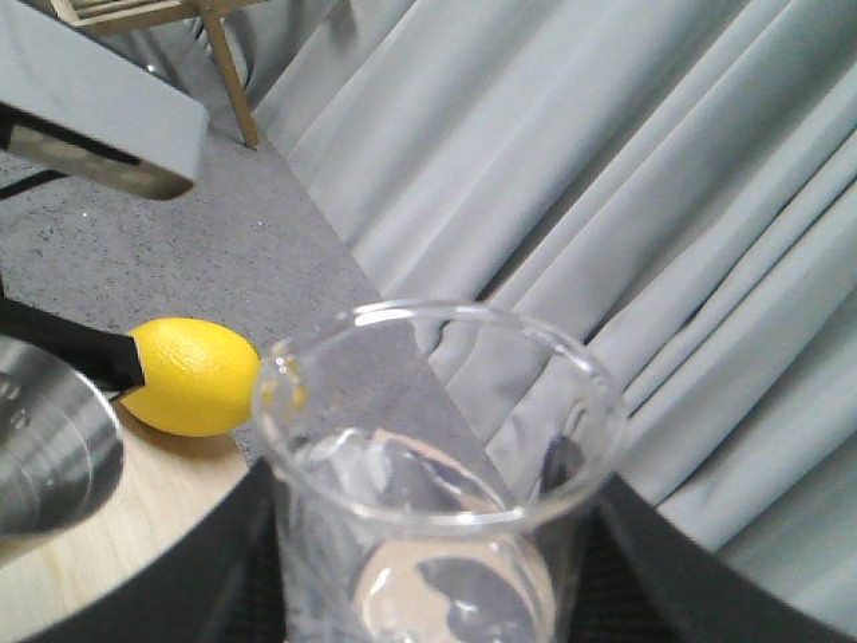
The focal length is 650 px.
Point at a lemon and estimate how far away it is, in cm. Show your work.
Pixel: (201, 367)
Edge pixels: (185, 434), (198, 321)
Apparent size = √((198 - 185)² + (434 - 321)²) = 114 px
Real size ≈ 6.4 cm
Distance from the camera = focal length · real size / apparent size = 650 · 6.4 / 114 = 36.5 cm
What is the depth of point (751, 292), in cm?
55.0
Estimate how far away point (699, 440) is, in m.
0.58
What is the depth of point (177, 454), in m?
0.38
